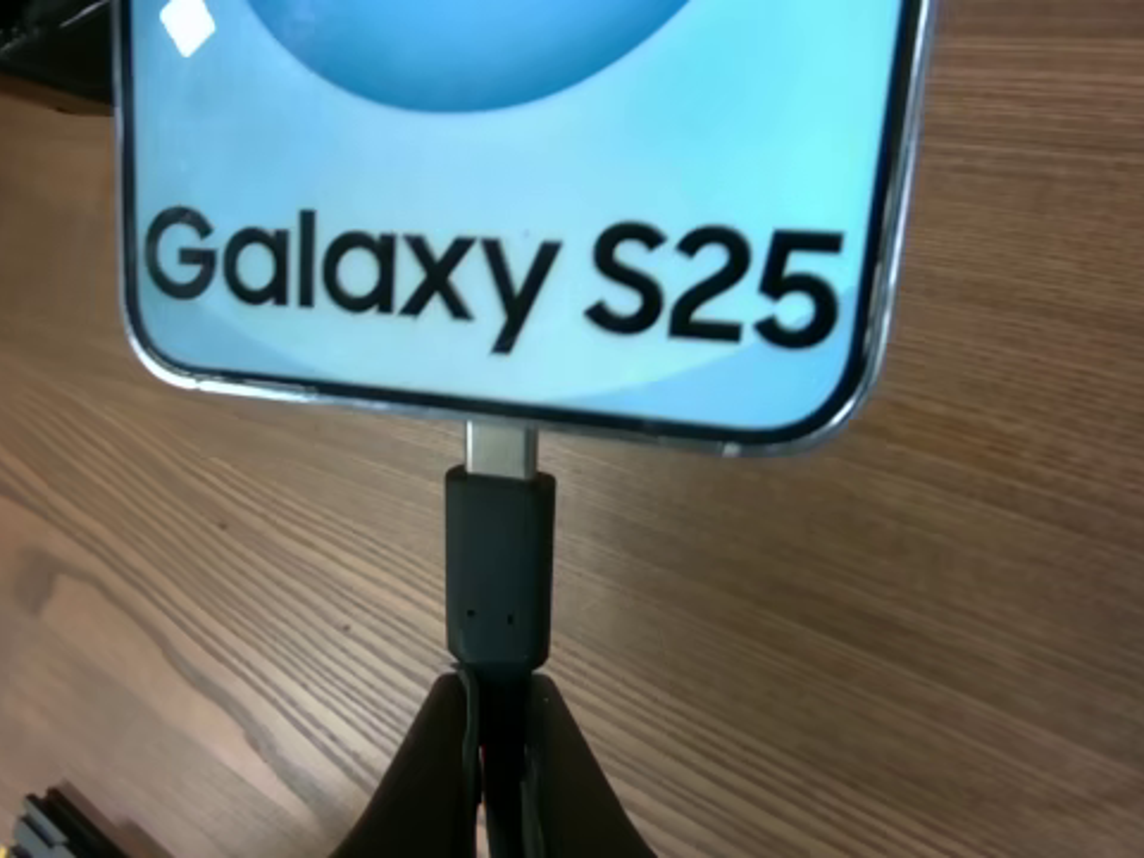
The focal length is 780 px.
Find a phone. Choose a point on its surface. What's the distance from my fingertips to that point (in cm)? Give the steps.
Where the fingertips would meet: at (496, 711), depth ≈ 9.5 cm
Phone: at (530, 213), depth ≈ 6.4 cm
Ahead = object depth − fingertip depth = 6.4 − 9.5 = -3.1 cm
Right of the fingertips ≈ 0.3 cm
Down from the fingertips ≈ -5.3 cm
Distance = √(ahead² + right² + down²) = √((-3.1)² + 0.3² + (-5.3)²) = 6.1 cm
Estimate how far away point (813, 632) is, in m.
0.29
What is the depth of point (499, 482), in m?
0.09
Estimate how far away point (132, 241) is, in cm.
7.6
